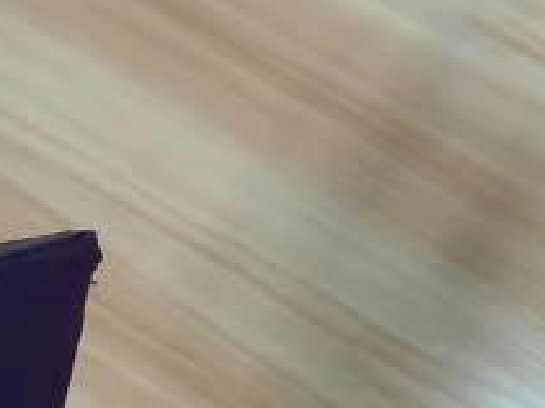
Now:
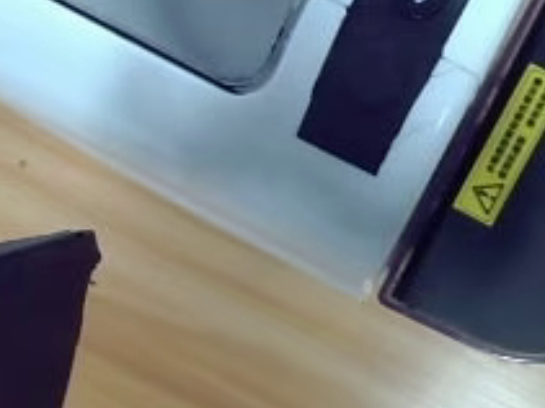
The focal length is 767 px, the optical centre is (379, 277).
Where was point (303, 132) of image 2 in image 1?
out of view
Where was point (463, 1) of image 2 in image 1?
out of view
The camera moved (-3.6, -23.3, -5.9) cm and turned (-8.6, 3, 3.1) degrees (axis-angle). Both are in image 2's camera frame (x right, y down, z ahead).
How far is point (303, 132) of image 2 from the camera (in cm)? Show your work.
Match in image 1: out of view, so can't triangulate
Depth by eye ≈ 16.4 cm
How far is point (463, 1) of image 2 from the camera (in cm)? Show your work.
Match in image 1: out of view, so can't triangulate
Depth by eye ≈ 15.8 cm
